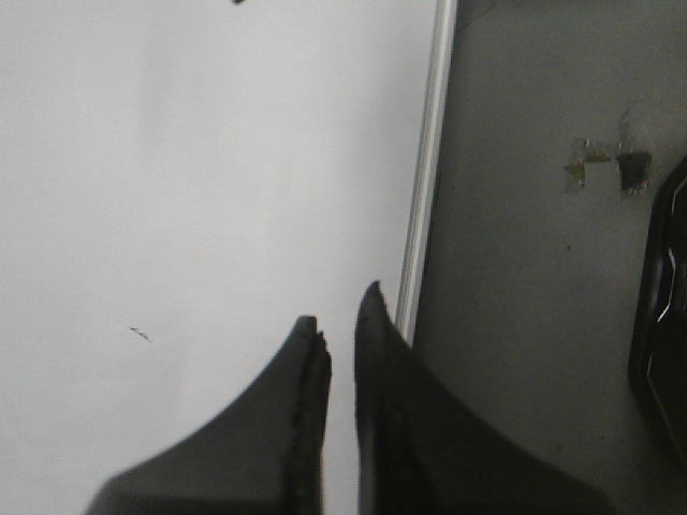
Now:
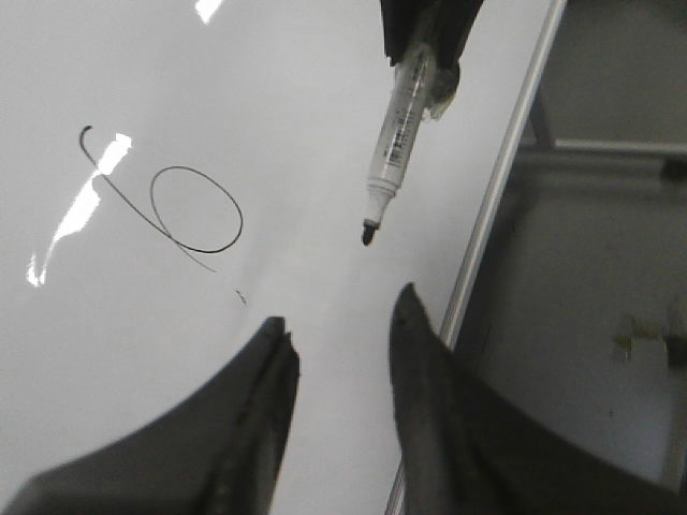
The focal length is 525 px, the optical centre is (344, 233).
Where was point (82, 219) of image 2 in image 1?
out of view
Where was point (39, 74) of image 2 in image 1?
out of view
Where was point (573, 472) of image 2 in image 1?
on the gripper
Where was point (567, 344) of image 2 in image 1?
[519, 183]
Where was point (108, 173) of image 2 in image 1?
out of view
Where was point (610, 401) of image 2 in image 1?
[566, 233]
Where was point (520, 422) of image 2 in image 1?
on the gripper
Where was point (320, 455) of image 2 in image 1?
hidden
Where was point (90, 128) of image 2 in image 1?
out of view
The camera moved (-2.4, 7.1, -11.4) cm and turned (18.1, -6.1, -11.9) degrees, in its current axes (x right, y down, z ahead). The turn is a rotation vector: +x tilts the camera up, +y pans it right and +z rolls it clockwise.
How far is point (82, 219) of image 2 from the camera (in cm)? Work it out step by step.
Match in image 1: out of view, so can't triangulate
Depth by eye ≈ 32.9 cm
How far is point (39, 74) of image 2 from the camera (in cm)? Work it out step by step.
Match in image 1: out of view, so can't triangulate
Depth by eye ≈ 32.8 cm
